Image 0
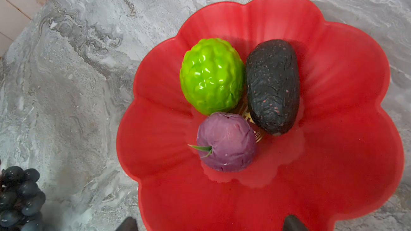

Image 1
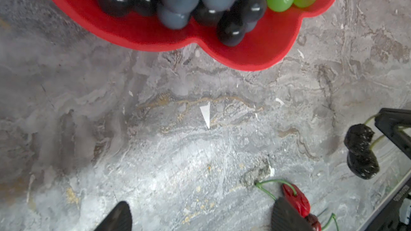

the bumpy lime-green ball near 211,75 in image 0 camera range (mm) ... 201
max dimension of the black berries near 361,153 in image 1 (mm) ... 53
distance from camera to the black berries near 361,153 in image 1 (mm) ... 211
